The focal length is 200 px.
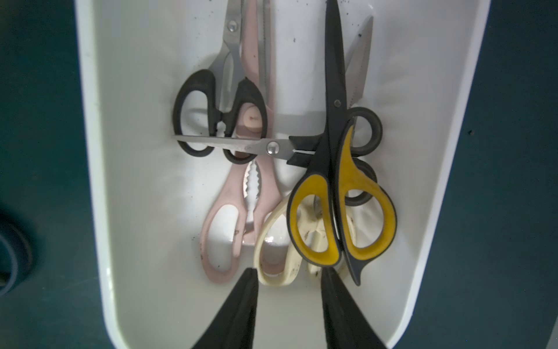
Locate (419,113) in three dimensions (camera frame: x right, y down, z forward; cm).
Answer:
(8.3, -3.2, 11.7)

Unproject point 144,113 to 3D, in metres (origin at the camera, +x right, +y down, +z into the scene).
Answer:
(-0.071, -0.028, 0.100)

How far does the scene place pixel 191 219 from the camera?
15.6cm

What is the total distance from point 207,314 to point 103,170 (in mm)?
115

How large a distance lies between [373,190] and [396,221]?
2.4 cm

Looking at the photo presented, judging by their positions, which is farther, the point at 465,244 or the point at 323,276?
the point at 465,244

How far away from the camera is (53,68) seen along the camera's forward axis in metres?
0.134

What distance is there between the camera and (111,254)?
92mm

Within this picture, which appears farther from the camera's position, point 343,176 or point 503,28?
point 503,28

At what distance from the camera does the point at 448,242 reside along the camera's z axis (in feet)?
0.639

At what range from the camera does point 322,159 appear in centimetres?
12.9

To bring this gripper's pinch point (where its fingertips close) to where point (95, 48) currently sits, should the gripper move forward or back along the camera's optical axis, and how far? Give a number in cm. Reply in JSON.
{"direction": "back", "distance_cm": 1.8}

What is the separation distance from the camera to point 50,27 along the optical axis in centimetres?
12.9

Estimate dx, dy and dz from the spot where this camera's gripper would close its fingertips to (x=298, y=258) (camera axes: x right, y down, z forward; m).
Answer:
(0.008, 0.015, 0.063)

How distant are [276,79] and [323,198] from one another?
0.287 ft

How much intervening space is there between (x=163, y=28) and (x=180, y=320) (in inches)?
6.47

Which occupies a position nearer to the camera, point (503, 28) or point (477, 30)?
point (477, 30)

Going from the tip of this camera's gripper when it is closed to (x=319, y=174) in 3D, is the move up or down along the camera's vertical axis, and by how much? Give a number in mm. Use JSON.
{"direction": "up", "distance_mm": 49}

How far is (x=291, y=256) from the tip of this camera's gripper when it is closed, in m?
0.064

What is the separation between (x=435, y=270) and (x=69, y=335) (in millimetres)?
345

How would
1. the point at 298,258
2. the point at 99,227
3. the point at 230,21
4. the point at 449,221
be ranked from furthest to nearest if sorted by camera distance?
the point at 449,221
the point at 298,258
the point at 230,21
the point at 99,227

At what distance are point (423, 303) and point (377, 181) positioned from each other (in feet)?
0.513

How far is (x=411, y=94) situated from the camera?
12.3cm

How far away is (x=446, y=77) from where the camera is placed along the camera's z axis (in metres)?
0.102

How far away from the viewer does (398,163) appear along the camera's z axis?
0.131 metres

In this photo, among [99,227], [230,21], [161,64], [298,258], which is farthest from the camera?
[298,258]

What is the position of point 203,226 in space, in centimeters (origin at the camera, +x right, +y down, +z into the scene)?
(-6.4, 4.2, 16.0)
